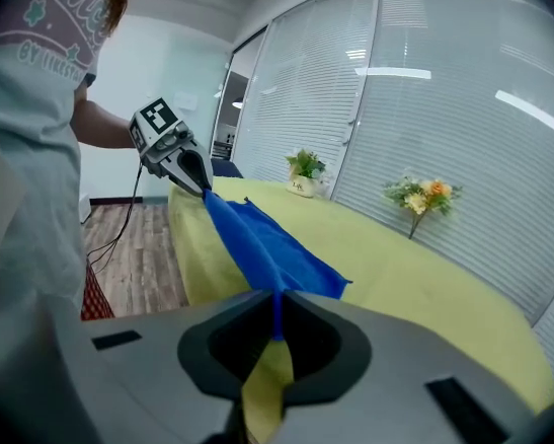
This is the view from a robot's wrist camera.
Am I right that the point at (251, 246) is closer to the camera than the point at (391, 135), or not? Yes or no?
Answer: Yes.
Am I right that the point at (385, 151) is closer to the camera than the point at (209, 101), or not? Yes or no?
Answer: Yes.
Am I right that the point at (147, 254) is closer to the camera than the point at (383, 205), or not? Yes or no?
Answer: No.
